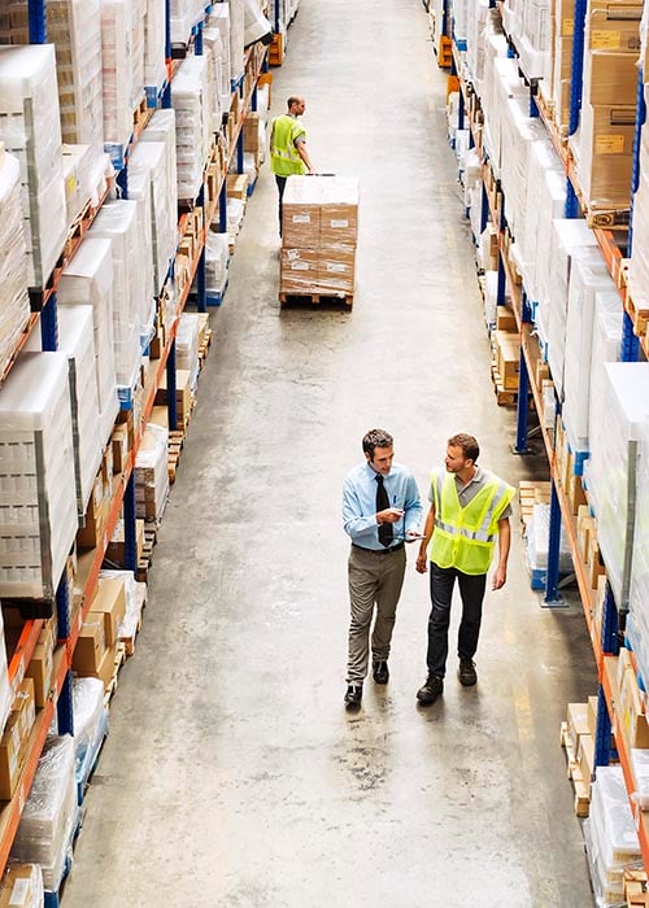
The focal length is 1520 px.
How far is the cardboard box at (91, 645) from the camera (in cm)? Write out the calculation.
Opposite edges: (98, 613), (83, 677)
Physical size ≈ 37.9 cm
Apparent size = √((98 − 83)² + (677 − 613)²) = 66 px
Distance = focal length × physical size / apparent size = 1520 × 37.9 / 66 = 872.8 cm
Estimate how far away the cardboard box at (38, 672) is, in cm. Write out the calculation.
Opposite edges: (44, 644), (37, 709)
Physical size ≈ 30.8 cm
Apparent size = √((44 − 37)² + (709 − 644)²) = 65 px
Distance = focal length × physical size / apparent size = 1520 × 30.8 / 65 = 720.2 cm
